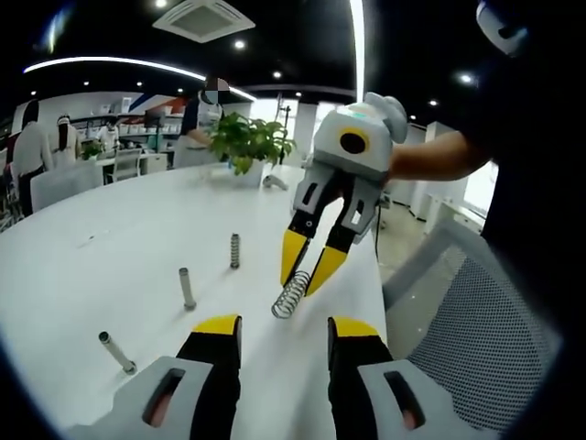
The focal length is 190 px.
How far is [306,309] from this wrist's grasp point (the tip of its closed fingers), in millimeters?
131

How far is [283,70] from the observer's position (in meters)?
3.396

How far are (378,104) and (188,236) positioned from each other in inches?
15.42

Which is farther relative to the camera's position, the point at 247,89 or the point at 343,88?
the point at 247,89

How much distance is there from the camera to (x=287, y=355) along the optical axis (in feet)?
0.556

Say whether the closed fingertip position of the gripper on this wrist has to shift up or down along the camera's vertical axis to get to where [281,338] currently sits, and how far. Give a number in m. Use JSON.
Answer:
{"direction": "down", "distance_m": 0.064}

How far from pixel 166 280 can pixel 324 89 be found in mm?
5190

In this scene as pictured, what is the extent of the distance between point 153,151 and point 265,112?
3.337m

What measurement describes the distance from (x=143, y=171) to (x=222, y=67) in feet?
10.408

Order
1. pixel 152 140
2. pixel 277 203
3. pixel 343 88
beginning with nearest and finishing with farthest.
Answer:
pixel 277 203 → pixel 152 140 → pixel 343 88

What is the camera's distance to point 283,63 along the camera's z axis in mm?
3128

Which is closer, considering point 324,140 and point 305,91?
point 324,140

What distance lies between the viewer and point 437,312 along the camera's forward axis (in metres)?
0.203

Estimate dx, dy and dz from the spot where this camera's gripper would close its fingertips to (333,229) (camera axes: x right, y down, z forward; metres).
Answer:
(0.035, -0.056, 0.053)

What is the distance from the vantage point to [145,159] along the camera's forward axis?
2174 mm

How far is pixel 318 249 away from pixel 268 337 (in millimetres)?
232

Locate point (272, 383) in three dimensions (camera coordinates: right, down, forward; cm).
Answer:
(-1.6, 14.4, 13.6)

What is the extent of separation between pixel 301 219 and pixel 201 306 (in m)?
0.165

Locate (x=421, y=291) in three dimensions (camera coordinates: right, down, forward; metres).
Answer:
(0.211, 0.102, 0.247)

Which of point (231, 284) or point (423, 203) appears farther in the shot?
point (423, 203)

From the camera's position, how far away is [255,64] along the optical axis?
3.185 meters

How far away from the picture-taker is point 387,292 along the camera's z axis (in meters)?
0.304

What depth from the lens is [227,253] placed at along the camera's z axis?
330 millimetres

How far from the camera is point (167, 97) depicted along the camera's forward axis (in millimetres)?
3409

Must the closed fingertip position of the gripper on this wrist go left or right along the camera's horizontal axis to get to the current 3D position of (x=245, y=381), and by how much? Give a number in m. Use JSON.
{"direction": "left", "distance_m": 0.044}

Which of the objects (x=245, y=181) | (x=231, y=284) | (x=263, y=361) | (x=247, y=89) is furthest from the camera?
(x=247, y=89)

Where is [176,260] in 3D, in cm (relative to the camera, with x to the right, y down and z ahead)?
(-19.1, 5.6, 28.2)
